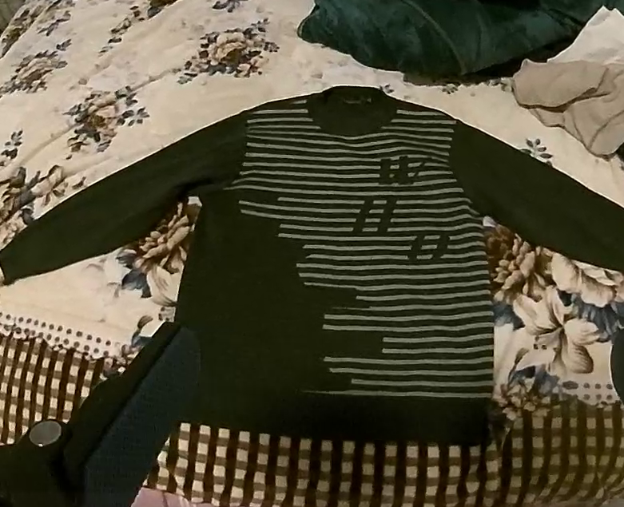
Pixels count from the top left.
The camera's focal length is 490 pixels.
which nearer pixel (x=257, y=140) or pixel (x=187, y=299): pixel (x=187, y=299)
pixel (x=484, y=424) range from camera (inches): 23.6
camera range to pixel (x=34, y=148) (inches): 35.6
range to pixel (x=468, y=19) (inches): 31.1
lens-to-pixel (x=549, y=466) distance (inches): 22.0
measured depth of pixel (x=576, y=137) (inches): 32.0
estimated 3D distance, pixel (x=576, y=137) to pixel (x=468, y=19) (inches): 12.1
